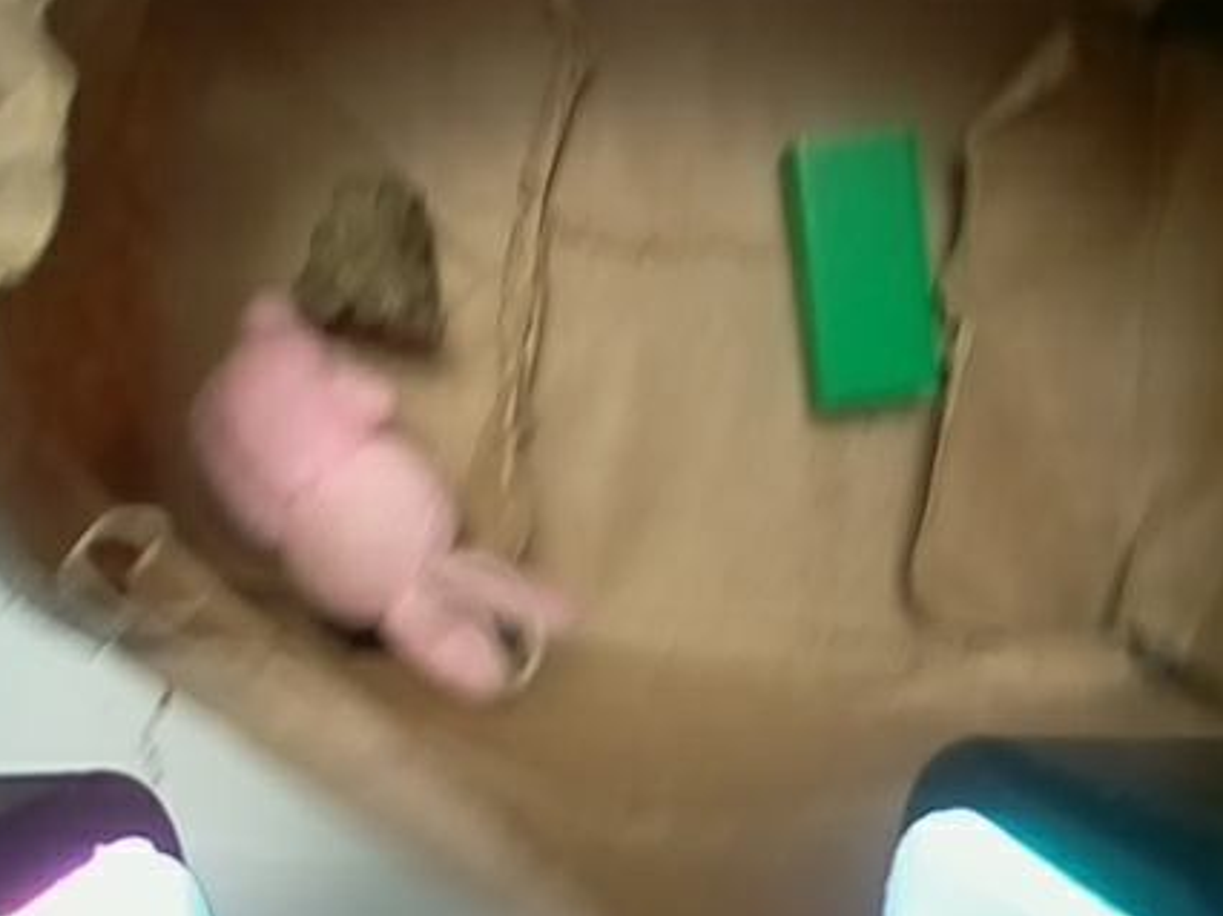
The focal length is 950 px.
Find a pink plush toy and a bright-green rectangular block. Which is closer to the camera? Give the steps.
Pink plush toy: at (311, 469), depth ≈ 19.0 cm
Bright-green rectangular block: at (854, 185), depth ≈ 21.9 cm
Compare the depths: 19.0 < 21.9
Answer: pink plush toy
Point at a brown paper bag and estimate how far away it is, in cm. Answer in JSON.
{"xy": [578, 10], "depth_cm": 22.6}
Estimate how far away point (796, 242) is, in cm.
22.4
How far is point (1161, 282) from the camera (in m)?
0.227
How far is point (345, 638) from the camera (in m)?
0.208
